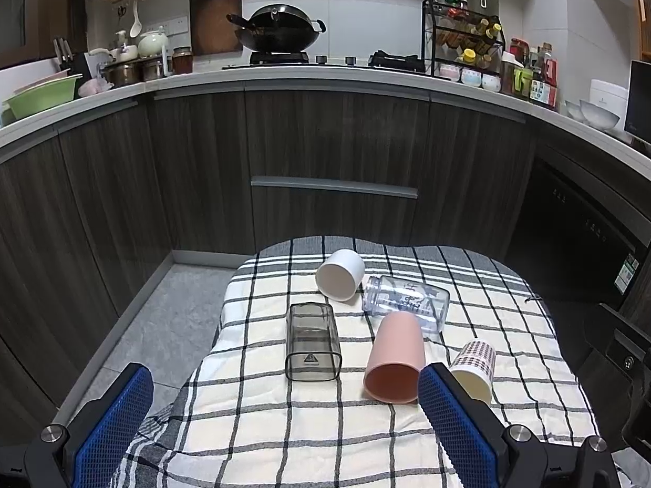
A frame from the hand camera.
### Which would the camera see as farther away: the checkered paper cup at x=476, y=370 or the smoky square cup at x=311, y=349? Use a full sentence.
In this photo, of the checkered paper cup at x=476, y=370 and the smoky square cup at x=311, y=349, the more distant one is the smoky square cup.

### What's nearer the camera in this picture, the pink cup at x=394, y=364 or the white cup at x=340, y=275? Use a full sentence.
Looking at the pink cup at x=394, y=364 and the white cup at x=340, y=275, the camera sits closer to the pink cup.

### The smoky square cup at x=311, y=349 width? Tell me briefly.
The width of the smoky square cup at x=311, y=349 is 76mm.

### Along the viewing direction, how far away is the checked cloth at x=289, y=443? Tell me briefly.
The depth of the checked cloth at x=289, y=443 is 327mm.

